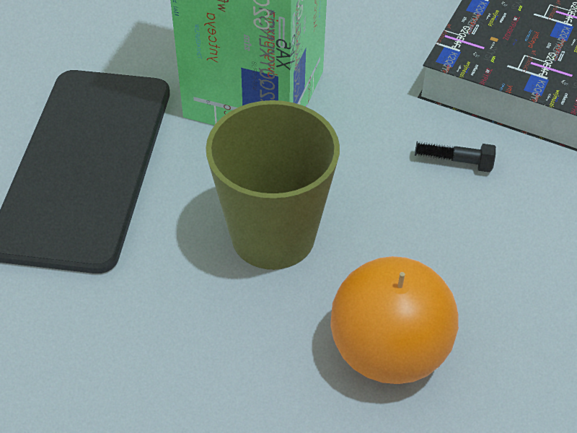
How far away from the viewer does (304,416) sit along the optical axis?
47.1 cm

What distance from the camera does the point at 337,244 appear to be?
21.32 inches

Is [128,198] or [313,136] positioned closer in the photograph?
[313,136]

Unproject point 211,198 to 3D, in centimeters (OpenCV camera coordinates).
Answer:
(-4.7, -1.1, 56.3)

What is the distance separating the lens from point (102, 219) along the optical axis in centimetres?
54.1

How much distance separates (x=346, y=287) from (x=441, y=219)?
117 millimetres

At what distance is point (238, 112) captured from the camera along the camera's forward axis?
0.502 meters

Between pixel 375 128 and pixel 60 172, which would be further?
pixel 375 128

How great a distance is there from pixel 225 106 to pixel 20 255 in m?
0.158

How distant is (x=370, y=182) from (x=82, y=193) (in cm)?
17.6

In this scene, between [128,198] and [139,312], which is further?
[128,198]

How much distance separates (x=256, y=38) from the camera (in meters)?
0.533

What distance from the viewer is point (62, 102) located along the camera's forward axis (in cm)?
60.3

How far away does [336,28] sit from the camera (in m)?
0.666

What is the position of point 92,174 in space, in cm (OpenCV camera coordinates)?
(-12.0, -2.6, 56.3)

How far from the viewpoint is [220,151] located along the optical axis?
50.3 cm

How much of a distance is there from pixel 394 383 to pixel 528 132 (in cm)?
22.1
